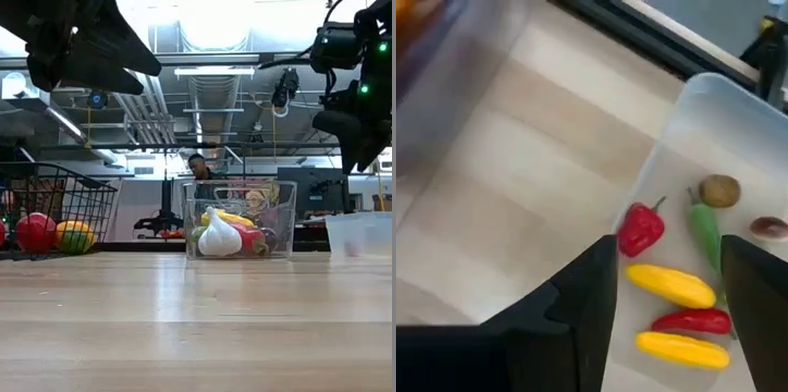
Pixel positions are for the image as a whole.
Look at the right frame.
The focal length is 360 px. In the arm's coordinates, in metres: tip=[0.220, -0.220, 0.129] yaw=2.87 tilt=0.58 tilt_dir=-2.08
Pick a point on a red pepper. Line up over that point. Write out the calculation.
Red pepper: pixel (640, 227)
Spot straight below the gripper: (630, 258)
Gap right in the picture: about 0.005 m
Gap up in the picture: about 0.020 m
Picture right, in the arm's axes = (cos(yaw), sin(yaw)) = (cos(2.87), sin(2.87)) = (-0.963, 0.268)
Picture up, in the arm's axes = (-sin(yaw), cos(yaw)) = (-0.268, -0.963)
Move = gap right * picture right + gap up * picture up = 0.005 * (-0.963, 0.268) + 0.020 * (-0.268, -0.963) = (-0.010, -0.018) m
Goal = tip + move = (0.220, -0.220) + (-0.010, -0.018) = (0.210, -0.238) m
Distance to move = sqrt((-0.010)^2 + (-0.018)^2) = 0.021 m
Lined up already (within 0.02 m)? 0.021 >= 0.02, so no
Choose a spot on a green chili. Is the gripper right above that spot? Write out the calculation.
Green chili: pixel (704, 231)
Spot straight below the gripper: (630, 258)
Gap right in the picture: about 0.051 m
Gap up in the picture: about 0.019 m
Picture right, in the arm's axes = (cos(yaw), sin(yaw)) = (cos(2.87), sin(2.87)) = (-0.963, 0.268)
Picture up, in the arm's axes = (-sin(yaw), cos(yaw)) = (-0.268, -0.963)
Move = gap right * picture right + gap up * picture up = 0.051 * (-0.963, 0.268) + 0.019 * (-0.268, -0.963) = (-0.054, -0.005) m
Goal = tip + move = (0.220, -0.220) + (-0.054, -0.005) = (0.166, -0.225) m
Distance to move = sqrt((-0.054)^2 + (-0.005)^2) = 0.054 m
Lined up (within 0.02 m)? 0.054 >= 0.02, so no
